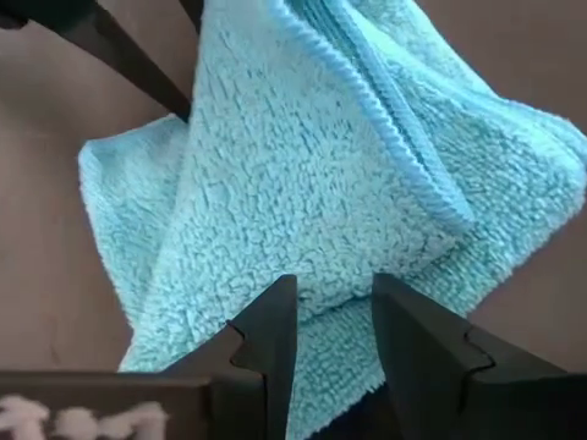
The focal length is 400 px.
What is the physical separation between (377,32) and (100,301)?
0.145m

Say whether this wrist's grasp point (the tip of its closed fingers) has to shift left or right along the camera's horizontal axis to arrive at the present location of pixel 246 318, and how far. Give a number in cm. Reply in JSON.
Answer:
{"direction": "left", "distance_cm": 2.0}

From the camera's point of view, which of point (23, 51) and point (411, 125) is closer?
point (411, 125)

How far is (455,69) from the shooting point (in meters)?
0.141

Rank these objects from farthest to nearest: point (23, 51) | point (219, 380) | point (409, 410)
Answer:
point (23, 51), point (409, 410), point (219, 380)

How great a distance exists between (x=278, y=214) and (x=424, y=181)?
0.049 metres

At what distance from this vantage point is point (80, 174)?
0.169 meters

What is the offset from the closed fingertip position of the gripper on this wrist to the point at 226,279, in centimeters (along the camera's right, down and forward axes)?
(-3.4, 0.1, 2.6)

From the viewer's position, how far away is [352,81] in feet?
0.436

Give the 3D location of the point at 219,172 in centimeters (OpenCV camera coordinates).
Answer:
(-2.7, -1.7, 14.7)

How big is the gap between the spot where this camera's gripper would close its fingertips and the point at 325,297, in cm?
1.7

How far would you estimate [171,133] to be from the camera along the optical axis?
0.168m

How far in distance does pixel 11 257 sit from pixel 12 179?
40 mm

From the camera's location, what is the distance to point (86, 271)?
0.510 feet

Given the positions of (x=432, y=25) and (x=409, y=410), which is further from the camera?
(x=432, y=25)

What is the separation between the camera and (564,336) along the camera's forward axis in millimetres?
110

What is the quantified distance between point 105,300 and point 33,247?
0.152 ft

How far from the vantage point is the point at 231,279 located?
13.5 centimetres

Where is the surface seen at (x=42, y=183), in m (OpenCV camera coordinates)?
(-0.113, -0.016, 0.177)

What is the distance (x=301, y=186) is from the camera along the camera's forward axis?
0.137m

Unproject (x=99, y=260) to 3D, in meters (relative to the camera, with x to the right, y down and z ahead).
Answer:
(-0.077, 0.016, 0.156)

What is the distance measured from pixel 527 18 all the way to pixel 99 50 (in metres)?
0.160

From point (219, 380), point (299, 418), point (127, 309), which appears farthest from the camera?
point (127, 309)

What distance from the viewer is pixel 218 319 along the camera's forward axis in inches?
5.18

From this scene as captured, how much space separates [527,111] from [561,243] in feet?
0.144

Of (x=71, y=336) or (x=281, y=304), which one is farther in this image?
(x=71, y=336)

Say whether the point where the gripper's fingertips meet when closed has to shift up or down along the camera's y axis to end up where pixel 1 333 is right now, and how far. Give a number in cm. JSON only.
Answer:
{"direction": "down", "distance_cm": 2.6}
